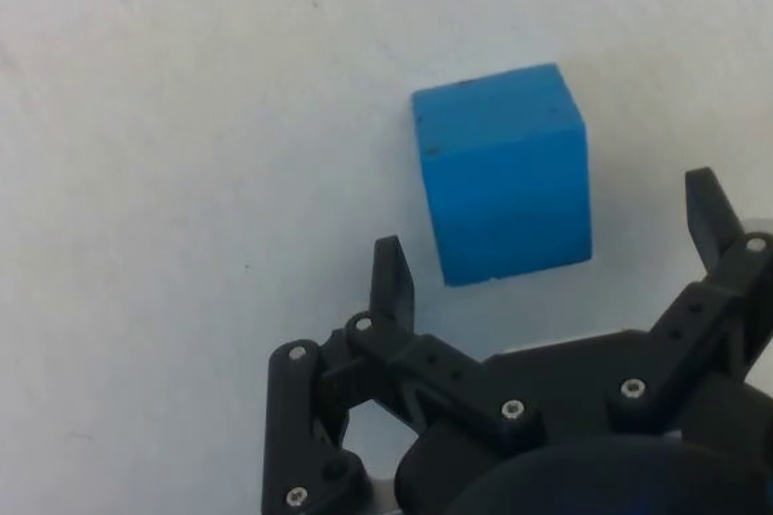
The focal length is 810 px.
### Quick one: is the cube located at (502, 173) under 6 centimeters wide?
yes

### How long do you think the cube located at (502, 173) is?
roughly 0.065 meters

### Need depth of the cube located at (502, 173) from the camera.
roughly 0.228 meters

